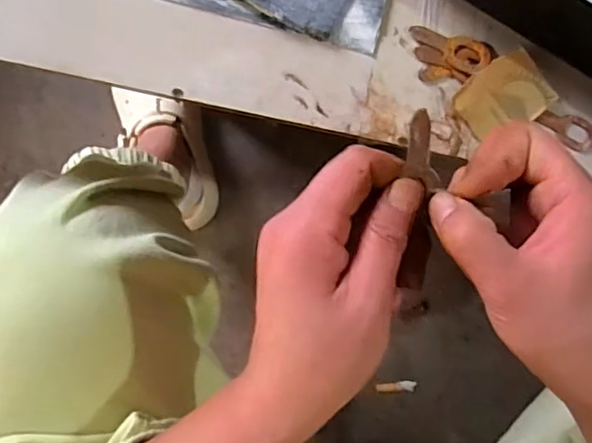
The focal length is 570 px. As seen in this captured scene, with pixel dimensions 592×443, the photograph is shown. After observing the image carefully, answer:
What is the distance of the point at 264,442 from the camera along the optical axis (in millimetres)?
245

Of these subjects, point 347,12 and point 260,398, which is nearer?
point 260,398

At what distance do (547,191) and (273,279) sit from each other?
0.124m

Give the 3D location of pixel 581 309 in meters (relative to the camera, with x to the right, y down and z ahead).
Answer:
(0.120, 0.037, 0.220)

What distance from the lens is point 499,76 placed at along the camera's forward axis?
0.324m

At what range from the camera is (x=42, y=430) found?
0.312m

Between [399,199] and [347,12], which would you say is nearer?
[399,199]

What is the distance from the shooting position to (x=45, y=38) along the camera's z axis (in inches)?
13.21

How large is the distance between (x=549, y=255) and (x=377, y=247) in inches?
2.87

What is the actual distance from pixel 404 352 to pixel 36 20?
23.29 inches

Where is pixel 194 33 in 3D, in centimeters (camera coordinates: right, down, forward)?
(-5.5, -10.9, 33.9)

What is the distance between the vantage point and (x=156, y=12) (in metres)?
0.339

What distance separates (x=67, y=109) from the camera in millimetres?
797

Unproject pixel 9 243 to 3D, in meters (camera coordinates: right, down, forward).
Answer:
(-0.144, 0.011, 0.318)

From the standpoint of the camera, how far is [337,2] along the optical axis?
0.331m

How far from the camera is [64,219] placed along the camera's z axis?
330mm

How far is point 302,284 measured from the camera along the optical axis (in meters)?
0.230

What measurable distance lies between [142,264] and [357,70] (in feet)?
0.546

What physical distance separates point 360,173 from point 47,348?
18.9 cm

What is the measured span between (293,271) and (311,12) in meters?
0.173
